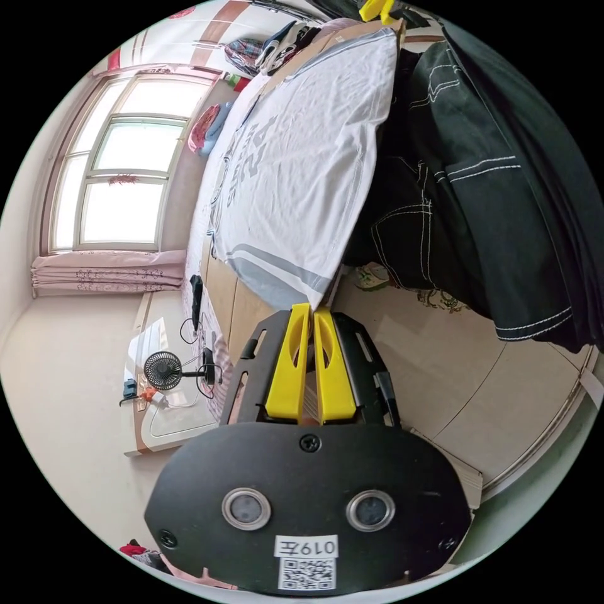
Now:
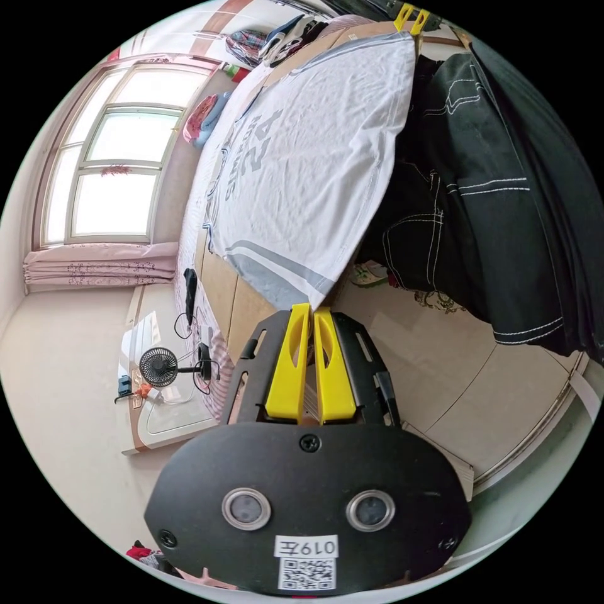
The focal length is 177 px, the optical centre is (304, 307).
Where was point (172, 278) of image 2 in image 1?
[179, 285]
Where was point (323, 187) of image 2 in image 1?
[311, 185]
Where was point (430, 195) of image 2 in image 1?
[417, 185]
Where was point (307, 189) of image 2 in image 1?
[297, 188]
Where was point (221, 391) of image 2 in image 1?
[223, 394]
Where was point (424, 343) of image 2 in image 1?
[431, 347]
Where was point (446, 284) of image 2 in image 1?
[443, 279]
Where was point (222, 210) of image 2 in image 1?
[224, 216]
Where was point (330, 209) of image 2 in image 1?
[317, 206]
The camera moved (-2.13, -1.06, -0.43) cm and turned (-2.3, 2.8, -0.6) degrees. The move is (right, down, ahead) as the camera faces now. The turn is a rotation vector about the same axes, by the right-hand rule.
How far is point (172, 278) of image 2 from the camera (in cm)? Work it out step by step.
Same point in image 1: (179, 285)
Lens distortion: too large to triangulate
Depth ≈ 172.9 cm
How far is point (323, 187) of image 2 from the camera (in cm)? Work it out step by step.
Same point in image 1: (311, 185)
Lens distortion: too large to triangulate
Depth ≈ 18.2 cm
